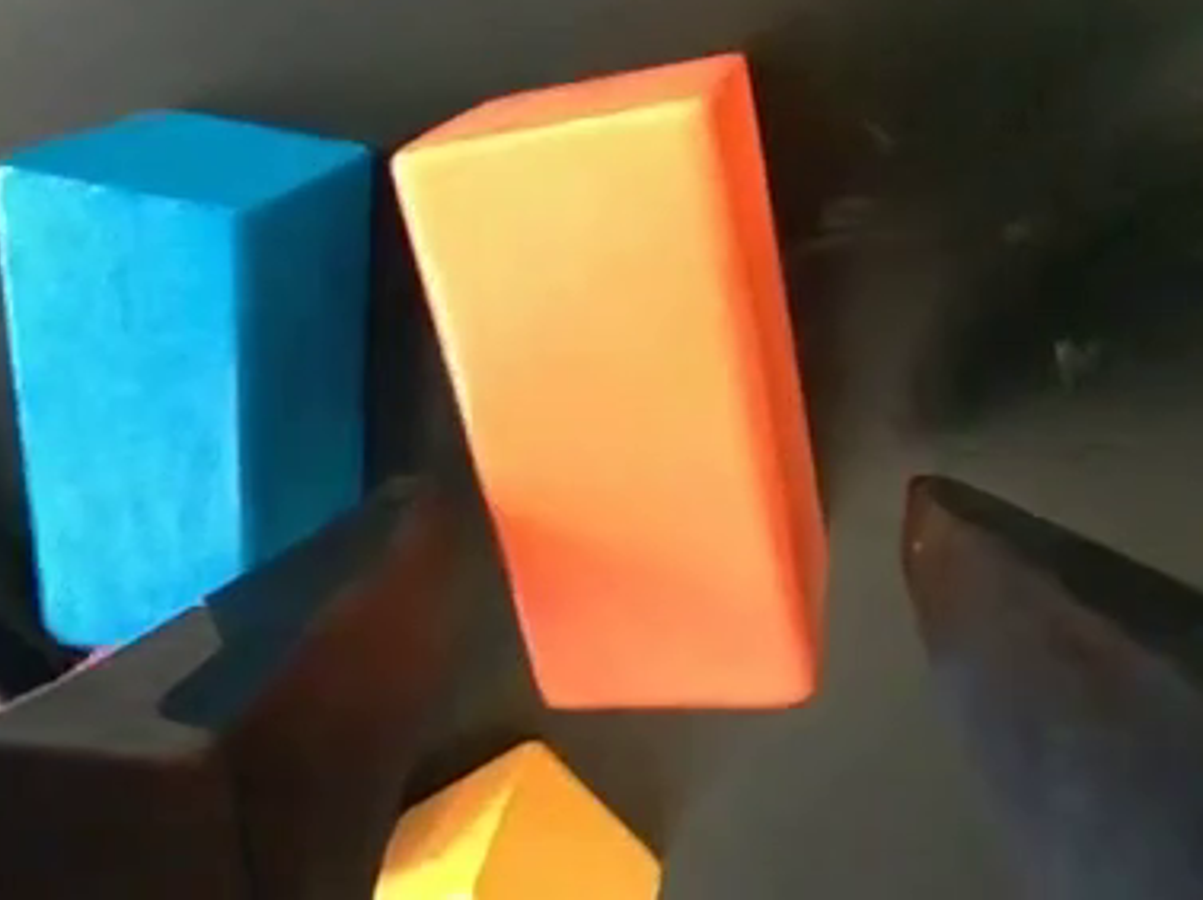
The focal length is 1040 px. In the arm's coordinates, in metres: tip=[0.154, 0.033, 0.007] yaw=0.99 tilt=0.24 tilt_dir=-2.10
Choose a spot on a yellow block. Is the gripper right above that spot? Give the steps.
Yellow block: pixel (508, 834)
Spot straight below the gripper: (679, 516)
Gap right in the picture ≈ -0.021 m
Gap up in the picture ≈ -0.051 m
Picture right, in the arm's axes = (cos(yaw), sin(yaw)) = (cos(0.99), sin(0.99)) = (0.549, 0.836)
Picture up, in the arm's axes = (-sin(yaw), cos(yaw)) = (-0.836, 0.549)
Move = gap right × picture right + gap up × picture up = -0.021 × (0.549, 0.836) + (-0.051) × (-0.836, 0.549) = (0.031, -0.046) m
New position = tip + move = (0.154, 0.033) + (0.031, -0.046) = (0.185, -0.013) m
Length of the move = √(0.031² + (-0.046)²) = 0.055 m
Lined up (within 0.02 m)? 0.055 ≥ 0.02, so no
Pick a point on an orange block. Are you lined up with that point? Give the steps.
Orange block: pixel (623, 375)
Spot straight below the gripper: (679, 516)
Gap right in the picture ≈ -0.002 m
Gap up in the picture ≈ 0.024 m
Picture right, in the arm's axes = (cos(yaw), sin(yaw)) = (cos(0.99), sin(0.99)) = (0.549, 0.836)
Picture up, in the arm's axes = (-sin(yaw), cos(yaw)) = (-0.836, 0.549)
Move = gap right × picture right + gap up × picture up = -0.002 × (0.549, 0.836) + 0.024 × (-0.836, 0.549) = (-0.021, 0.012) m
New position = tip + move = (0.154, 0.033) + (-0.021, 0.012) = (0.133, 0.045) m
Length of the move = √((-0.021)² + 0.012²) = 0.024 m
Lined up (within 0.02 m)? 0.024 ≥ 0.02, so no
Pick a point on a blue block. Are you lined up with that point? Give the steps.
Blue block: pixel (177, 359)
Spot straight below the gripper: (679, 516)
Gap right in the picture ≈ -0.047 m
Gap up in the picture ≈ 0.021 m
Picture right, in the arm's axes = (cos(yaw), sin(yaw)) = (cos(0.99), sin(0.99)) = (0.549, 0.836)
Picture up, in the arm's axes = (-sin(yaw), cos(yaw)) = (-0.836, 0.549)
Move = gap right × picture right + gap up × picture up = -0.047 × (0.549, 0.836) + 0.021 × (-0.836, 0.549) = (-0.043, -0.028) m
New position = tip + move = (0.154, 0.033) + (-0.043, -0.028) = (0.111, 0.005) m
Length of the move = √((-0.043)² + (-0.028)²) = 0.051 m
Lined up (within 0.02 m)? 0.051 ≥ 0.02, so no
